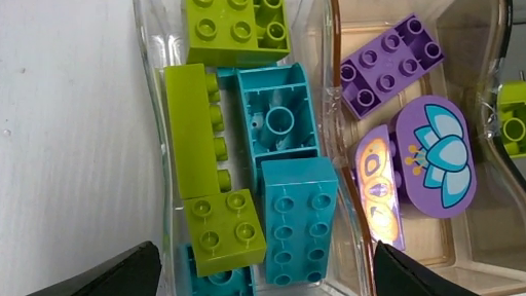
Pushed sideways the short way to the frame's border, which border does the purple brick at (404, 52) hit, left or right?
Right.
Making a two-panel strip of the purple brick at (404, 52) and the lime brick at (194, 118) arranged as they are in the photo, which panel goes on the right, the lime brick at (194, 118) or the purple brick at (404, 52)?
The purple brick.
